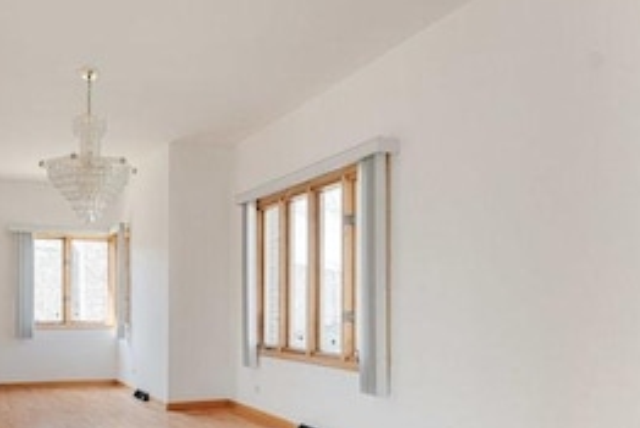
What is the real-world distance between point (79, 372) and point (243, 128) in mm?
4633

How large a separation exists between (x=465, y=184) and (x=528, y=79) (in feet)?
2.24

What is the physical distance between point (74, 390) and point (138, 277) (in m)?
1.92

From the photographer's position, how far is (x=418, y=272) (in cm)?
454

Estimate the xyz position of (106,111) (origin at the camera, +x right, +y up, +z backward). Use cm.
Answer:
(-196, 91, -602)

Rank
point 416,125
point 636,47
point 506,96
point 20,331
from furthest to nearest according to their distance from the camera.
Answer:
point 20,331 → point 416,125 → point 506,96 → point 636,47

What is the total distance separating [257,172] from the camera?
696cm

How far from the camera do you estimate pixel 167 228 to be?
7224 mm

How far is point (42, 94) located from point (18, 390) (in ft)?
15.7

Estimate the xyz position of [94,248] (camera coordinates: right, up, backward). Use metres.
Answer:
(-3.40, -0.52, -9.66)

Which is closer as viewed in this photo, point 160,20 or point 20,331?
point 160,20

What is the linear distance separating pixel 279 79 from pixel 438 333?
2448 millimetres

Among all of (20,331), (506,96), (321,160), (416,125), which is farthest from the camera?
(20,331)

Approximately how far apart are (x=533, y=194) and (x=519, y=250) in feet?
1.00

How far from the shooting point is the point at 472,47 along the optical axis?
169 inches

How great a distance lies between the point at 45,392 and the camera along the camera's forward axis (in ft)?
27.3

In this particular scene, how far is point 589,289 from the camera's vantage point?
3377mm

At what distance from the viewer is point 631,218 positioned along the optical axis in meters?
3.25

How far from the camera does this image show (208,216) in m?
7.34

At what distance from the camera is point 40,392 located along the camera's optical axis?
27.3ft

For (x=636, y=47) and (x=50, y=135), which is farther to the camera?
(x=50, y=135)

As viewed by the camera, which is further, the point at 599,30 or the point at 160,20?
the point at 160,20

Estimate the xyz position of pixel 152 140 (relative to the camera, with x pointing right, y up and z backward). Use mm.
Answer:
(-1836, 766, -7197)
